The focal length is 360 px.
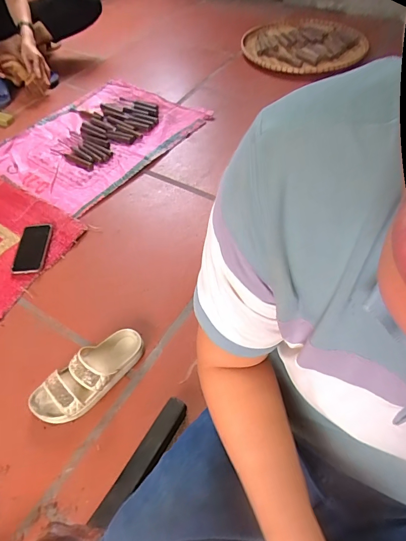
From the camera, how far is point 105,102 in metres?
1.294

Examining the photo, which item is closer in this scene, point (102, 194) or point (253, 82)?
point (102, 194)

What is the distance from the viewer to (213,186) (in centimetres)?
101.2

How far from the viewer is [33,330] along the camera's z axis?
783 mm

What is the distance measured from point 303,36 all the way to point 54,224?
1.248 metres

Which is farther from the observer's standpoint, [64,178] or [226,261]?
[64,178]

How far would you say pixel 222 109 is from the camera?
4.013 feet

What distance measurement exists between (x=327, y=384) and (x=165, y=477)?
205 mm

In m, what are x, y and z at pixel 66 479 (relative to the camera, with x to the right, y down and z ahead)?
(-0.229, 0.351, 0.612)

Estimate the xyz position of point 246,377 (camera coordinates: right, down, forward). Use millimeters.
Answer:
(42, 104, 351)

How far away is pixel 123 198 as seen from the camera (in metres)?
1.015

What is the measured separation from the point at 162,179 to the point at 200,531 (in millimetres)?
885

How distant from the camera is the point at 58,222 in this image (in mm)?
950

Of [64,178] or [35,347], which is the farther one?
[64,178]

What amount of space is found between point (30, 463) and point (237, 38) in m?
1.780

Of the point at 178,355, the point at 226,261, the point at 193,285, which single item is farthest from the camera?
the point at 193,285

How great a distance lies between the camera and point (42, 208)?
989 mm

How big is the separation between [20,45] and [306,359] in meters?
1.576

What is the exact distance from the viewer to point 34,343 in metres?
0.764

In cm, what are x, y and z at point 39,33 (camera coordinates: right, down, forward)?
(-60.5, -87.8, 134.8)

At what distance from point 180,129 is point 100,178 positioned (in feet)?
1.001

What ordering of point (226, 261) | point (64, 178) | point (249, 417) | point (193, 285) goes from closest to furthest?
1. point (226, 261)
2. point (249, 417)
3. point (193, 285)
4. point (64, 178)

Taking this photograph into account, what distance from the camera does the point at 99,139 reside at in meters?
1.151
